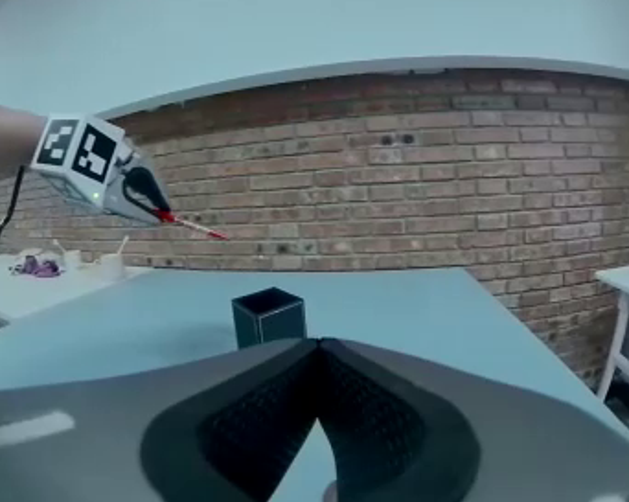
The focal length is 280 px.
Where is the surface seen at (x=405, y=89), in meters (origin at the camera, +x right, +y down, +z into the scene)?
(0.301, -0.523, 0.789)

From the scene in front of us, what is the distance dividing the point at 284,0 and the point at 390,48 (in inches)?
15.18

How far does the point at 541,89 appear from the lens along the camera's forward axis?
693mm

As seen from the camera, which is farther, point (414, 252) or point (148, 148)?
point (148, 148)

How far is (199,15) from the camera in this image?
2.384ft

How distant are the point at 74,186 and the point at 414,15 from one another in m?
0.914

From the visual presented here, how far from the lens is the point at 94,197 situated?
10.20 inches

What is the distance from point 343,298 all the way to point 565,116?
3.224 ft

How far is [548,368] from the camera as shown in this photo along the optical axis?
0.336 metres

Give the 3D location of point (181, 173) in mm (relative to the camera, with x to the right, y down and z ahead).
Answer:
(-523, -290, 999)

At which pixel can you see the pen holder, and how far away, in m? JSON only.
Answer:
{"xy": [269, 315], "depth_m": 0.402}

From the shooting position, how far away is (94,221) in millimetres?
1140

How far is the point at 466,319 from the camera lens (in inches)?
21.14

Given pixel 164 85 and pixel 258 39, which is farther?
pixel 164 85

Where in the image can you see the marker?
(201, 228)

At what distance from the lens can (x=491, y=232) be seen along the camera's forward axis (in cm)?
83.8

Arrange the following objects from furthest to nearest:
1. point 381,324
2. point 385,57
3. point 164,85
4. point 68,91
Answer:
point 68,91
point 164,85
point 385,57
point 381,324

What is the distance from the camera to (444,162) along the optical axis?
2.691 ft

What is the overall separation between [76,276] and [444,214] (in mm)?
1420
